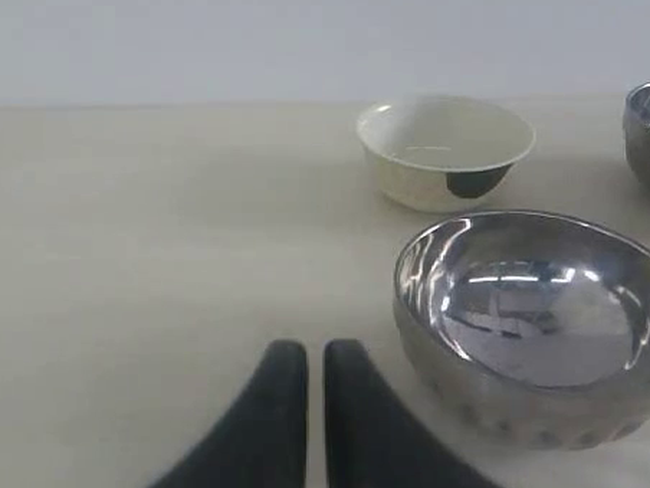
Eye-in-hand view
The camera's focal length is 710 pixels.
Where along the depth axis is the dimpled steel bowl at (548, 324), counting from the camera in cm? Round it. 34
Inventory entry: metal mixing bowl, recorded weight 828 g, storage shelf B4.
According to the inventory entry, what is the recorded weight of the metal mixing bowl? 828 g
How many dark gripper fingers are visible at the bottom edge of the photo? Two dark gripper fingers are visible.
Given the white bowl at (447, 151) and pixel (332, 53), return the one farther from the camera. pixel (332, 53)
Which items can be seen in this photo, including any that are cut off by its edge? The photo shows a white bowl with a dark patch, two shiny metal bowls, the fingers of a gripper, a pale surface and a plain wall behind it.
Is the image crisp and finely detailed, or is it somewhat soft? The image is somewhat soft and lacks fine detail.
What is the true 3D distance from pixel (390, 23) to the white bowl at (447, 151) in cm? Round it. 15
